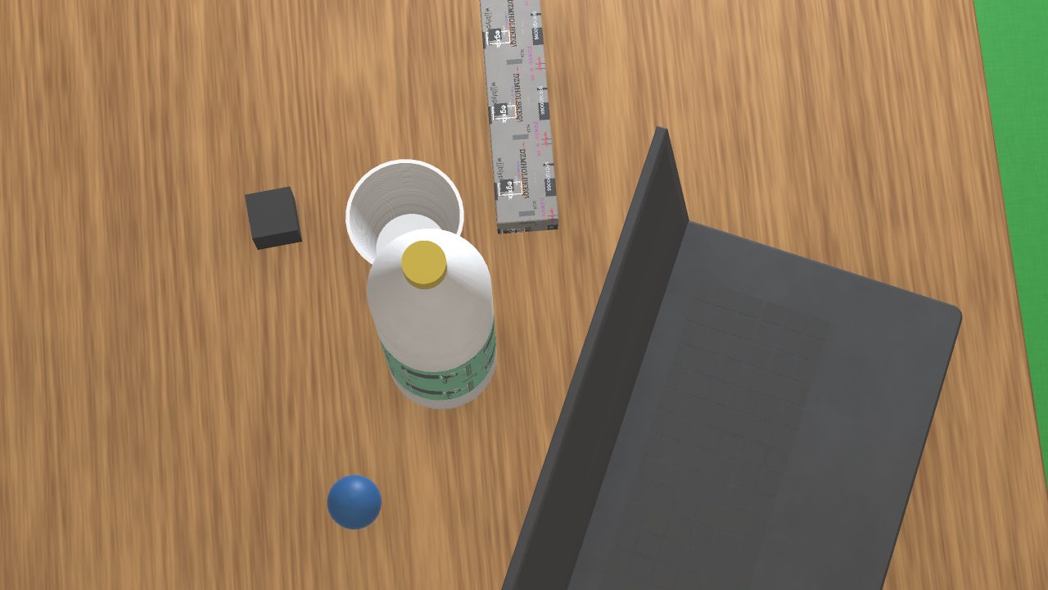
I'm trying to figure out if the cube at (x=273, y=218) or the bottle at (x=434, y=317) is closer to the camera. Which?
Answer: bottle
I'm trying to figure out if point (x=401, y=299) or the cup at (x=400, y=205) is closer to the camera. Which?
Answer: point (x=401, y=299)
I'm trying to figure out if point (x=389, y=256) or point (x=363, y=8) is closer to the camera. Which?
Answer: point (x=389, y=256)
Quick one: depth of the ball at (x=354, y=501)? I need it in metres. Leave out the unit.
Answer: 1.69
